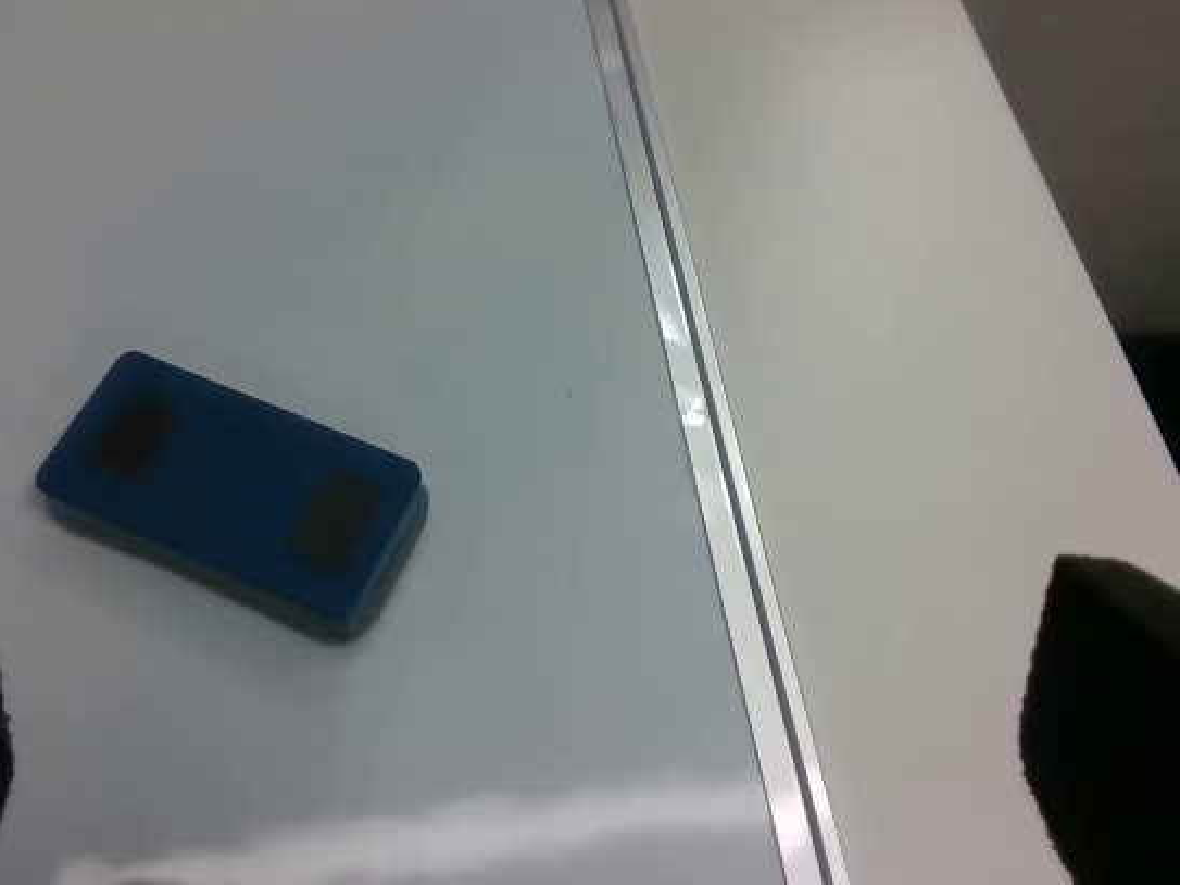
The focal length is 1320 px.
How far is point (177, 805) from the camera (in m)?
0.38
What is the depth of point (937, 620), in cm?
41.4
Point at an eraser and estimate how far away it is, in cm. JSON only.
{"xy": [233, 494], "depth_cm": 40.0}
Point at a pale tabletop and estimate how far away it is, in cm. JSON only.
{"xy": [876, 277], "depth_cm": 49.1}
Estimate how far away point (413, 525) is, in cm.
41.1
